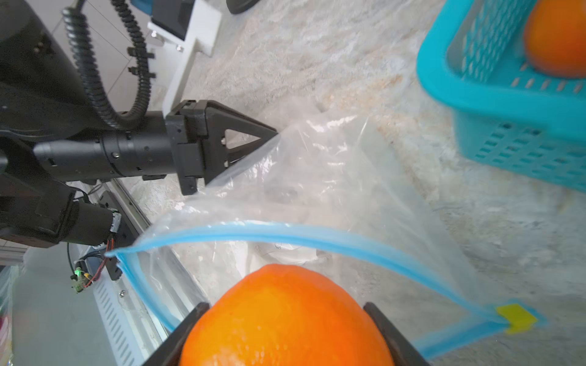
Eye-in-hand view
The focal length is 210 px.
depth at the spot at pixel column 449, row 329 = 6 inches
depth at the spot at pixel column 457, row 177 = 7 inches
depth at the spot at pixel column 64, row 224 = 12 inches
depth at the spot at pixel column 231, row 84 = 15 inches
depth at the spot at pixel column 86, row 208 = 13 inches
depth at the spot at pixel column 524, row 296 = 6 inches
depth at the spot at pixel column 443, row 141 = 8 inches
3D dist the spot at pixel column 443, row 141 to the spot at pixel column 86, row 208 = 20 inches
